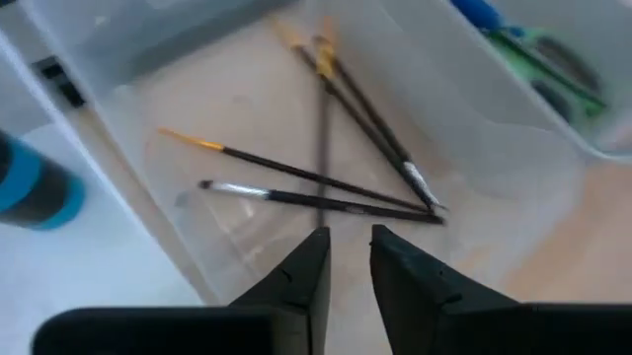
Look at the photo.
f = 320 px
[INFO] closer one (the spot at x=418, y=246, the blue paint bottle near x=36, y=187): the blue paint bottle near x=36, y=187
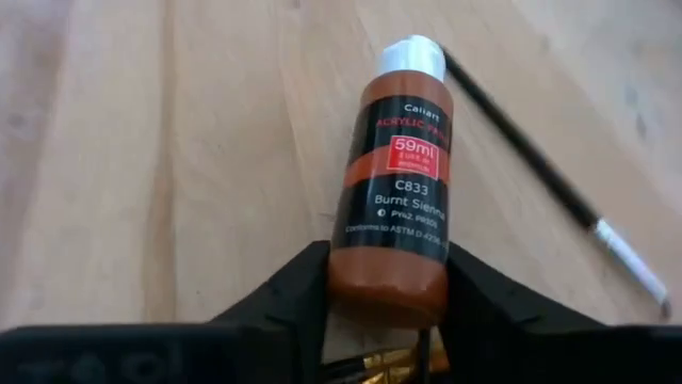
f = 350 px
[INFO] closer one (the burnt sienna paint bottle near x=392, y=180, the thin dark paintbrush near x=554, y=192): the burnt sienna paint bottle
